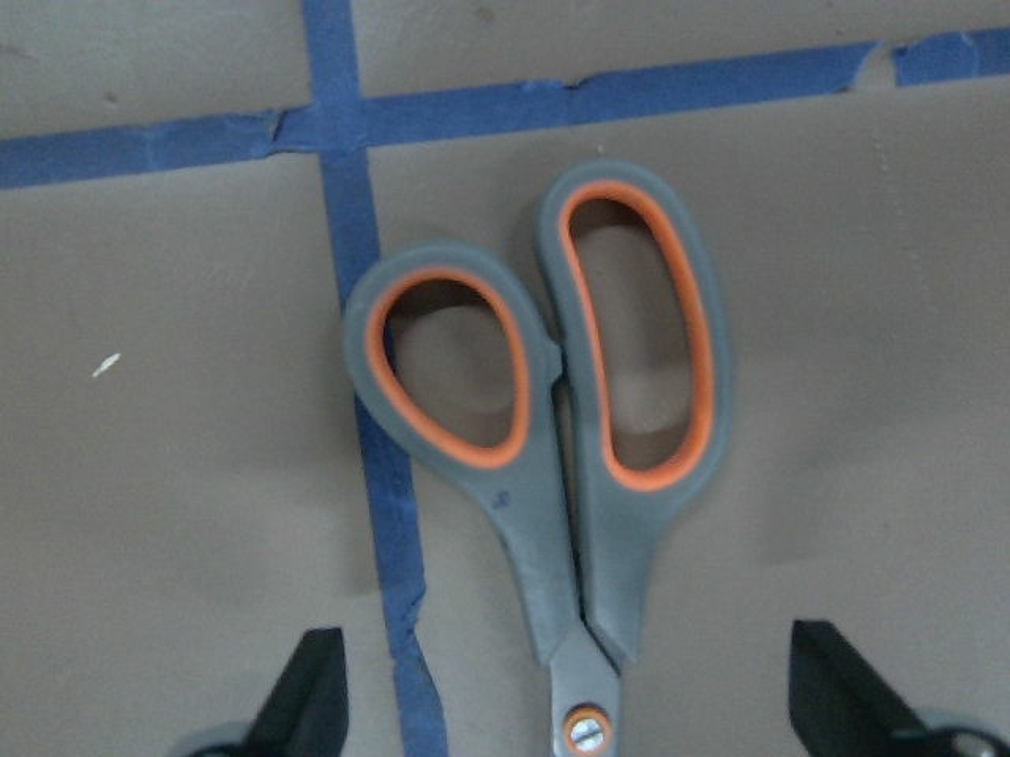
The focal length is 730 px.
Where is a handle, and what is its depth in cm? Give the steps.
Pixel: (625, 503)
Edge pixels: (573, 416), (729, 396)
Apparent size = √((729 − 573)² + (416 − 396)²) = 157 px
Real size ≈ 3.5 cm
Depth = focal length × real size ÷ apparent size = 730 × 3.5 ÷ 157 = 16.3 cm
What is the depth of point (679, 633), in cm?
16.5
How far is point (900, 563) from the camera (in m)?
0.166
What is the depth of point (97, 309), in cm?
15.4
